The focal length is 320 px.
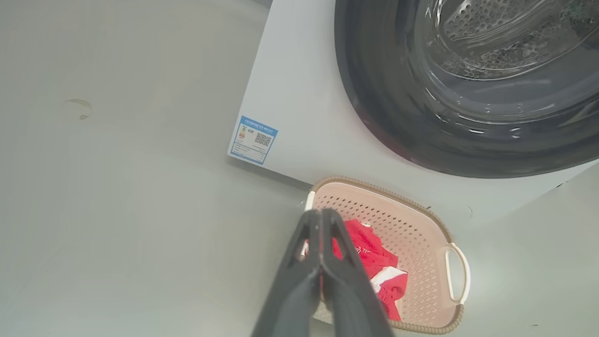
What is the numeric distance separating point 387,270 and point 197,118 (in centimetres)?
51.4

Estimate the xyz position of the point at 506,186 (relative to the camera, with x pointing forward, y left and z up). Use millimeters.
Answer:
(608, -421, -36)

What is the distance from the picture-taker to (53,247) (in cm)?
48.0

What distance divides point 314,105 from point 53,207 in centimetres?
44.2

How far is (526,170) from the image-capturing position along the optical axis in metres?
0.494

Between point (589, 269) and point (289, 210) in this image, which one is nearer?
point (289, 210)

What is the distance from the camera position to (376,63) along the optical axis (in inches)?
17.02

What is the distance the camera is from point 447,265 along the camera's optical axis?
0.570m

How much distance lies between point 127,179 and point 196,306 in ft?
0.848

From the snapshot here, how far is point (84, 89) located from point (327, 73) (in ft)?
1.656

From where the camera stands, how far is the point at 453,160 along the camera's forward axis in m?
0.513

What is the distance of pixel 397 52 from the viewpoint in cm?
42.7

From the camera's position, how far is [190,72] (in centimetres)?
81.3

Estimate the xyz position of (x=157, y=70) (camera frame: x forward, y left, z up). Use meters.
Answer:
(0.775, 0.324, 0.223)

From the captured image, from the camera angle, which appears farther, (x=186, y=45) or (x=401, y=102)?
(x=186, y=45)

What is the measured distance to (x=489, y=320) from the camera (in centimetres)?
68.3

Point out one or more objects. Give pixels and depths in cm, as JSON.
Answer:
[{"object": "basket", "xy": [417, 240], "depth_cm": 63.9}]
